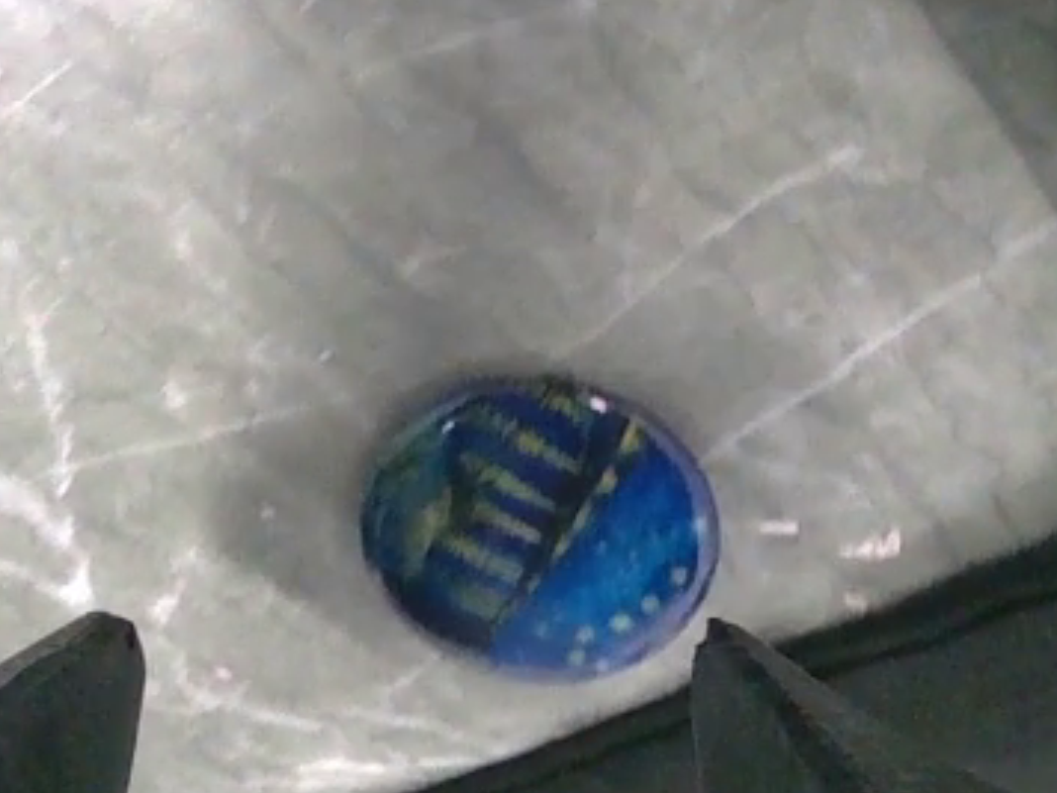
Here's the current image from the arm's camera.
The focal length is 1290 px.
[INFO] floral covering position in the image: not visible
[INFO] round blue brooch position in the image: [538, 521]
